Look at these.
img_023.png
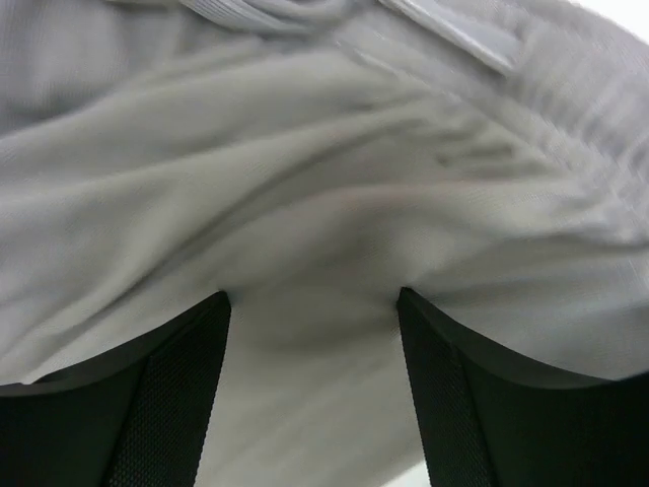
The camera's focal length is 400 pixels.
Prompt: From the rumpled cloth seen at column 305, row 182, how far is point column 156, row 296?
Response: around 7.2 cm

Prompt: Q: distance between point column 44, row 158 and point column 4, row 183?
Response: around 1.8 cm

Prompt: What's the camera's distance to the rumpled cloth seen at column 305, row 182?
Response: around 13.9 cm

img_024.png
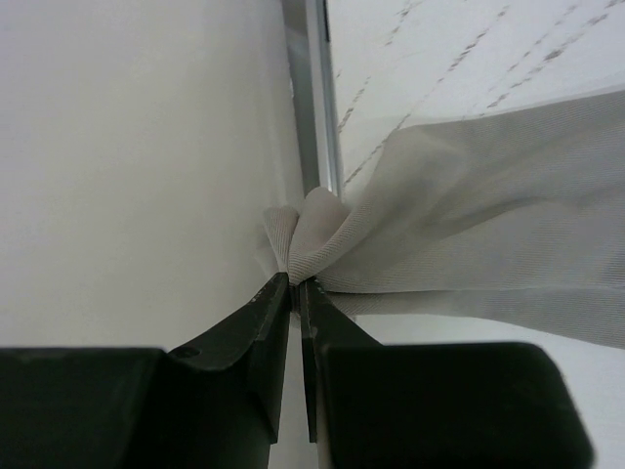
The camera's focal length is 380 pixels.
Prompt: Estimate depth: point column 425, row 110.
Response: around 21.6 cm

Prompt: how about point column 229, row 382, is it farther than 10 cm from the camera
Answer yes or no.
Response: no

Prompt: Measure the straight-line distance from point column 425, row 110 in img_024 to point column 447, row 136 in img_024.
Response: around 2.2 cm

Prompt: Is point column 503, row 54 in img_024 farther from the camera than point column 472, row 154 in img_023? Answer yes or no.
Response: yes

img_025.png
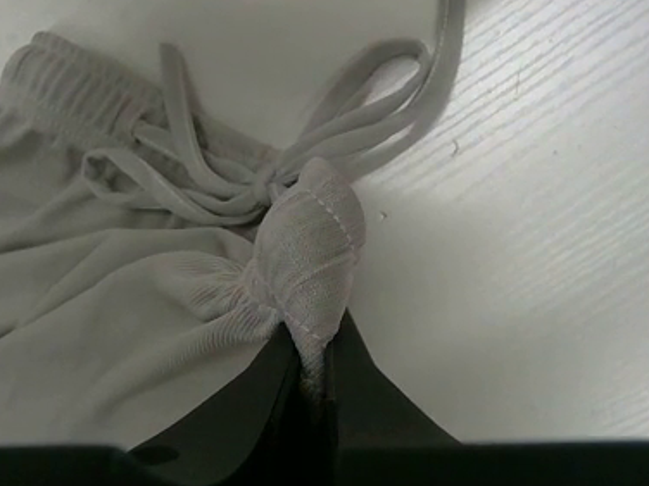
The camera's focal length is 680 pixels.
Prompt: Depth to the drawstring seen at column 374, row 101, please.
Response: around 26.4 cm

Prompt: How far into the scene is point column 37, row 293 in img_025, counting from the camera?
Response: around 28.4 cm

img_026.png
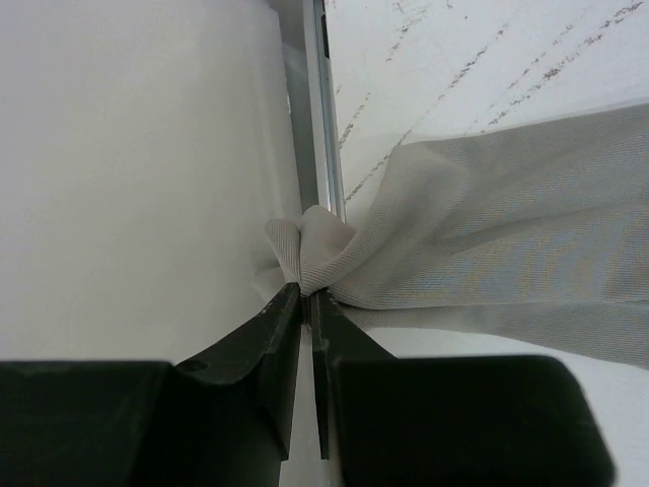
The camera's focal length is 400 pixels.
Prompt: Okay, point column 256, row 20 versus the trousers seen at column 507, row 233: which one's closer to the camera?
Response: the trousers seen at column 507, row 233

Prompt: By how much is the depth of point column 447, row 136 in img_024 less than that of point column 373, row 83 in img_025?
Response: 5.8 cm

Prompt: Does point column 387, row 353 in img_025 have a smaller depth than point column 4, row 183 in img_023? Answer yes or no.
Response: no

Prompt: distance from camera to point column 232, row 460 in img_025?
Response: around 7.1 cm

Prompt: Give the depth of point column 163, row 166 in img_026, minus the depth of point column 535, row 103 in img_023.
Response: 9.3 cm

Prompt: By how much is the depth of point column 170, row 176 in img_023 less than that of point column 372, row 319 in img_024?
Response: 10.6 cm

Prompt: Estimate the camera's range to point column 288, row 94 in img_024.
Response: around 31.9 cm

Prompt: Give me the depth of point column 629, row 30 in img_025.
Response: around 23.7 cm

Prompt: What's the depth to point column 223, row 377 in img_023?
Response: around 15.7 cm

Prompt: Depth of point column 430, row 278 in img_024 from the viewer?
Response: around 20.2 cm

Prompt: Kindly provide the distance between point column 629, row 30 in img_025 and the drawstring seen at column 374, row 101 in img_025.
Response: around 9.5 cm

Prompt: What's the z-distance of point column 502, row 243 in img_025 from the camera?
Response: around 25.3 cm

